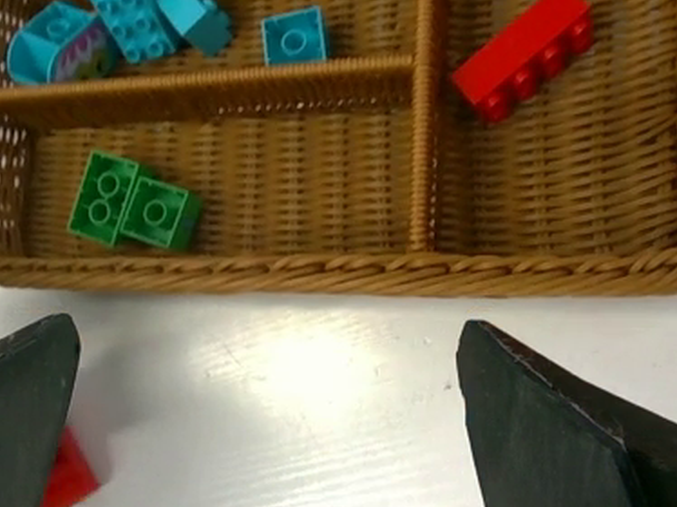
Q1. Between the green lego at column 133, row 201 and the long red lego at column 524, row 51, which is further from where the shot was taken?
1: the long red lego 2: the green lego
A1. 2

Q2. The long red lego at column 524, row 51 — how long is it?
1: 66 mm 2: 190 mm 3: 323 mm 4: 112 mm
A2. 1

Q3. Find the distance between the long red lego at column 524, row 51 and the green lego at column 133, row 201.
1: 407 mm 2: 206 mm
A3. 2

